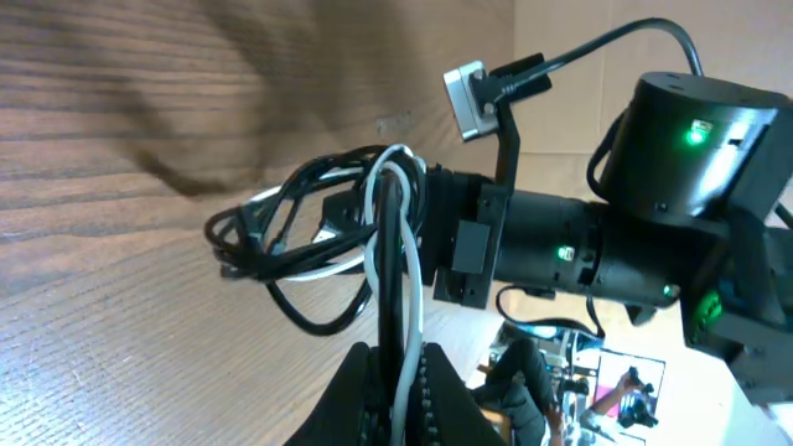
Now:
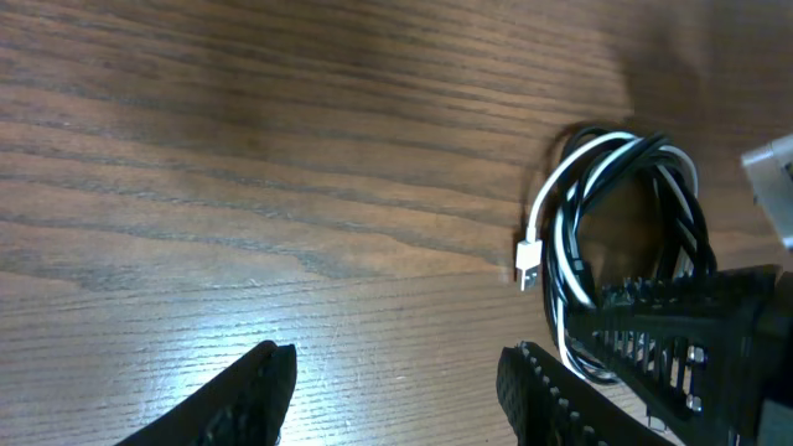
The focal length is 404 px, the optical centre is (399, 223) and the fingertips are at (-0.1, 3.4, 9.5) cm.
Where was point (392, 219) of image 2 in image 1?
[63, 217]
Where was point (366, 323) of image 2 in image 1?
[68, 326]
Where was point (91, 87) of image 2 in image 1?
out of view
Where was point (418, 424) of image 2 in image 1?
[160, 389]
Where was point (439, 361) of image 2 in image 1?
[163, 328]
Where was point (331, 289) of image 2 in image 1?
[8, 307]
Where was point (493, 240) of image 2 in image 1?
[185, 209]
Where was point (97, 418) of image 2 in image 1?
out of view
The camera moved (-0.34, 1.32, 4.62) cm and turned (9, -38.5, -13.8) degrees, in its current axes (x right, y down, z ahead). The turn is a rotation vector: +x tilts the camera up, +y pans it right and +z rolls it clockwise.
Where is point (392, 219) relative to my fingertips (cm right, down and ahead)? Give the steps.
Same point in image 1: (63, 217)
Lens distortion: small
Corrected for the turn = (63, 217) rotated by (-9, 38.5, 13.8) degrees = (390, 243)
Shift in y = 243 − 219 = 24 px
Pixels from centre = 243 − 223 = 20 px
Depth = (focal length × move down − pixels from centre × move ahead) / shift = (404 × 1.32 − 20 × 4.62) / 24 = (533.28 − 92.4) / 24 = 440.88 / 24 = 18.4 cm
Right of the camera = (x − centre x) × depth / focal length = (392 − 399) × 18.4 / 404 = -0.3 cm
Down from the camera = (y − centre y) × depth / focal length = (219 − 223) × 18.4 / 404 = -0.2 cm
Offset = (right, down, depth) − fingertips = (-0.3, -0.2, 18.4) − (-0.1, 3.4, 9.5) = (-0.2, -3.6, 8.9) cm
Between the fingers? no
